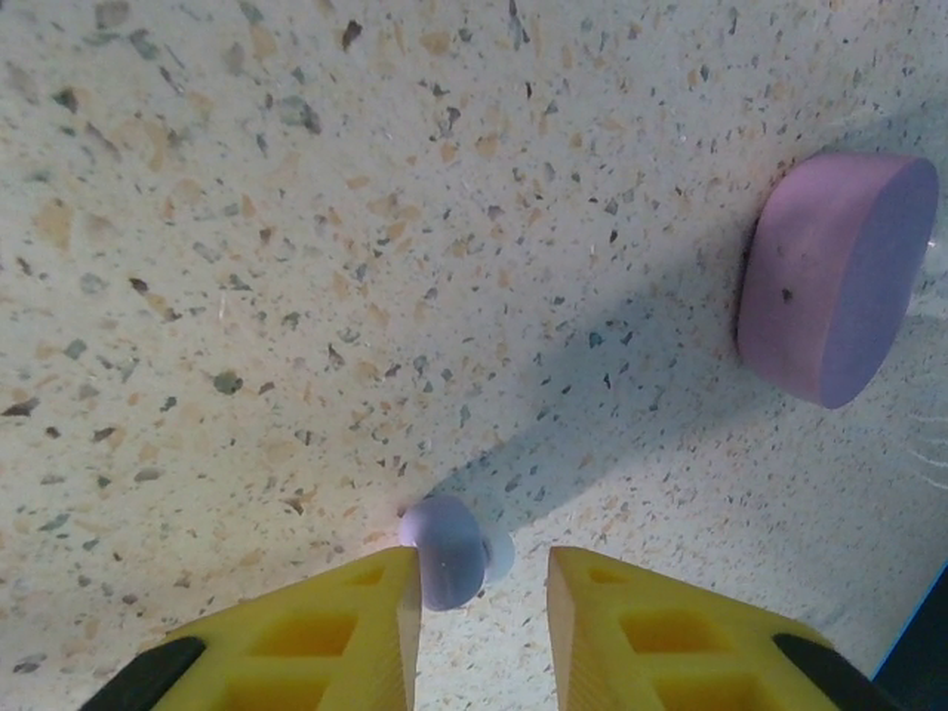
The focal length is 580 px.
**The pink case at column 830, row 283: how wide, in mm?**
I'd estimate 40 millimetres.

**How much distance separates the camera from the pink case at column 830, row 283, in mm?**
120 millimetres from the camera.

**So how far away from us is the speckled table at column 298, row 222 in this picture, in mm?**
Its depth is about 77 millimetres.

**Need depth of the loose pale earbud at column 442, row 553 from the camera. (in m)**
0.100 metres.

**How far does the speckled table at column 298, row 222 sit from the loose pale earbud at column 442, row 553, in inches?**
The distance is about 2.3 inches.

